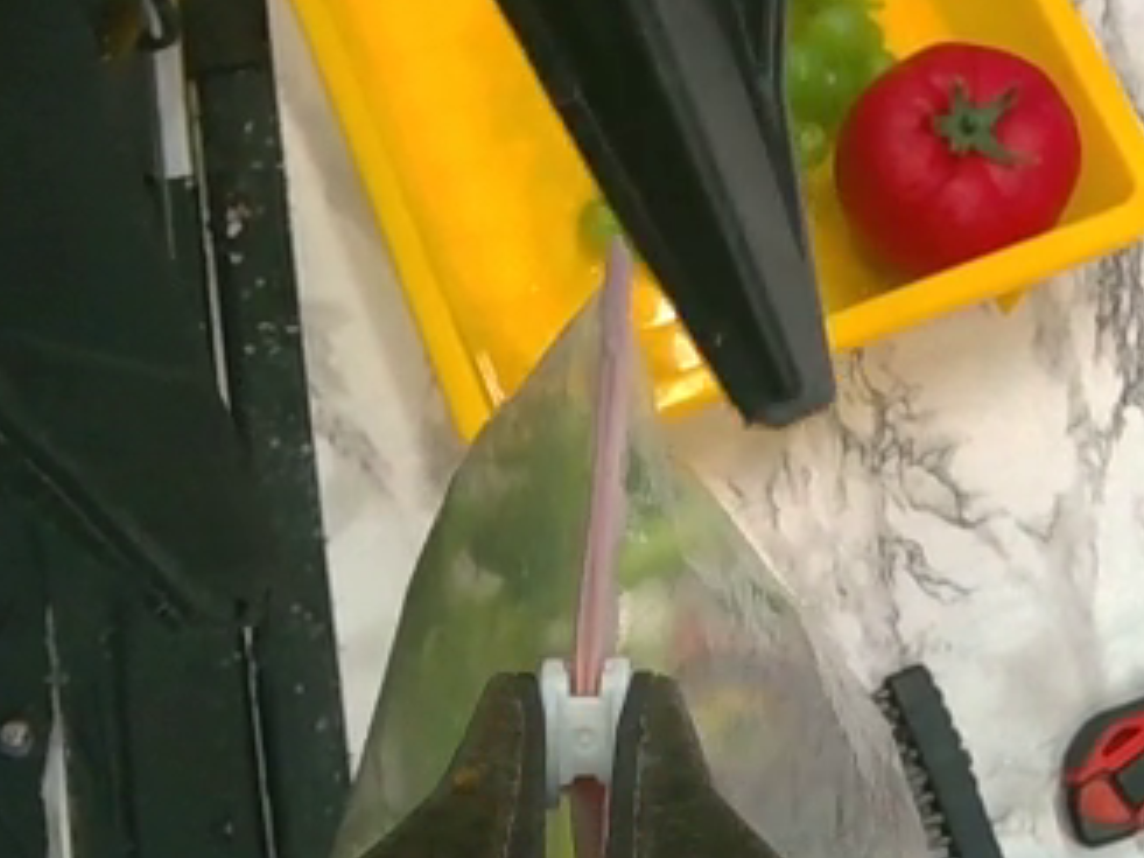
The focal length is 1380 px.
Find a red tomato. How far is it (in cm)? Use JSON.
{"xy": [963, 145], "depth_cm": 44.6}
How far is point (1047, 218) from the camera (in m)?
0.454
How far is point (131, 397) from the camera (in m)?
0.124
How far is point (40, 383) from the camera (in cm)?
11.6
